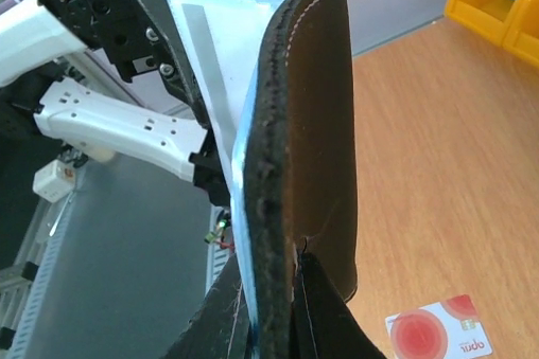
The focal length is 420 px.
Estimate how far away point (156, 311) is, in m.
0.565
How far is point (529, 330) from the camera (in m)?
0.358
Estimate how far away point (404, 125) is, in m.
0.561
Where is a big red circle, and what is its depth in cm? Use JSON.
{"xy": [417, 331], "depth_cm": 40.0}
